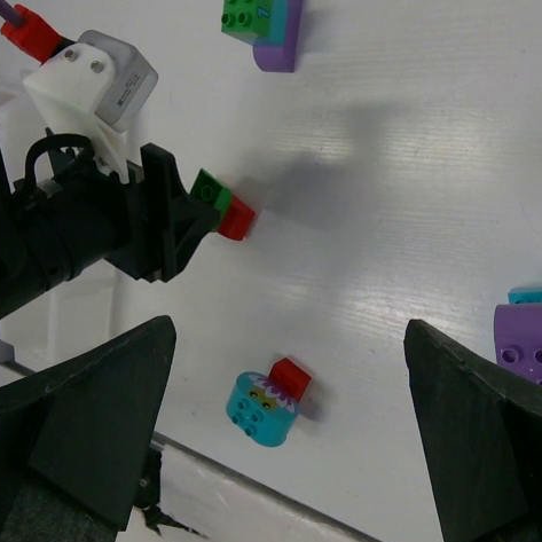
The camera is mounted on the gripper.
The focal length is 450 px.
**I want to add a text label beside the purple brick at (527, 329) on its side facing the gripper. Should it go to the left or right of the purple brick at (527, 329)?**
left

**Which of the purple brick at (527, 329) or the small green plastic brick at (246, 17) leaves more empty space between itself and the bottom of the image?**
the small green plastic brick

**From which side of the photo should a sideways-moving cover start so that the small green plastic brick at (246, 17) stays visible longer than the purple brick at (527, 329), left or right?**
right

